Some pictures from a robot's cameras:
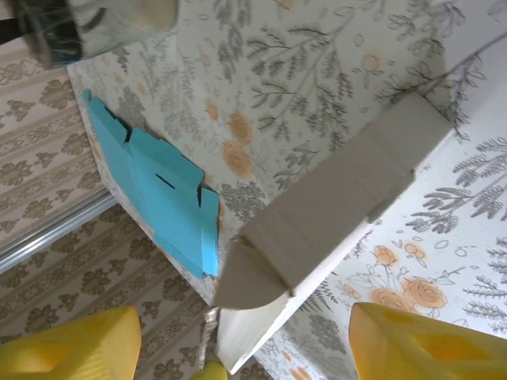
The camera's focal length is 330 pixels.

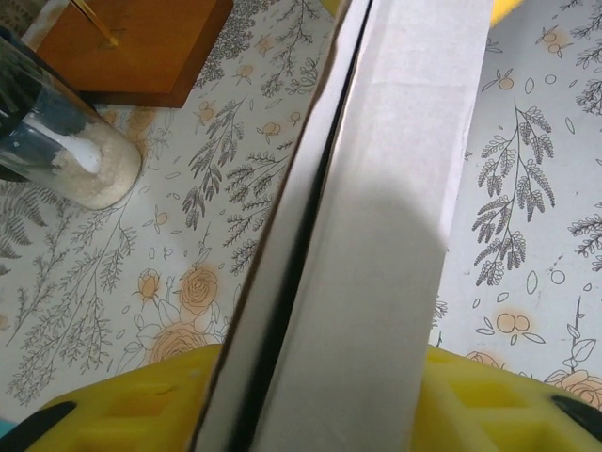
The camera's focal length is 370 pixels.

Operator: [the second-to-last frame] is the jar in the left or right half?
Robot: left
